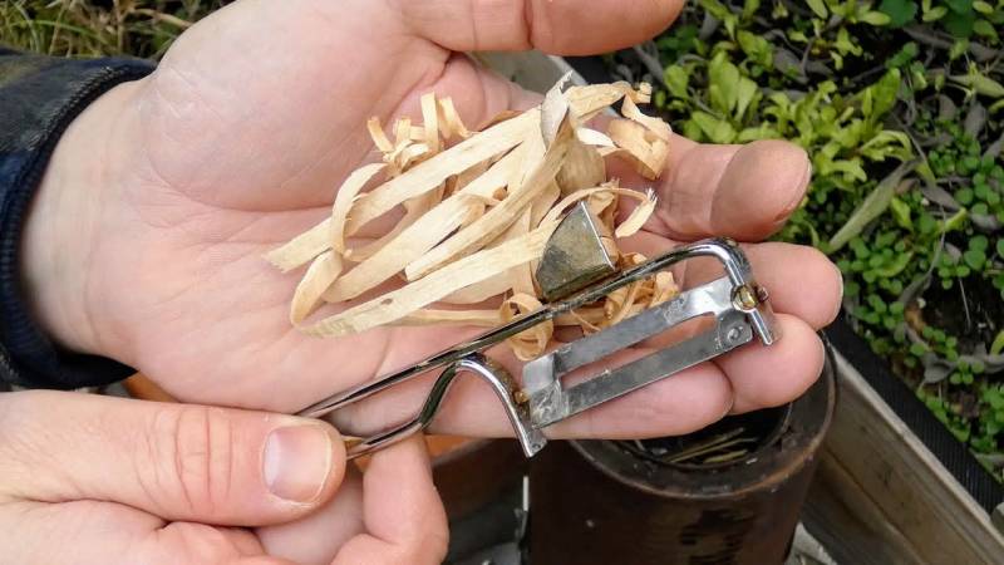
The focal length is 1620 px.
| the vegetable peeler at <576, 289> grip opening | 4 centimetres |
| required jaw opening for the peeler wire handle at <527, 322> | 3 centimetres |
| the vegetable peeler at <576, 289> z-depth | 38 centimetres |
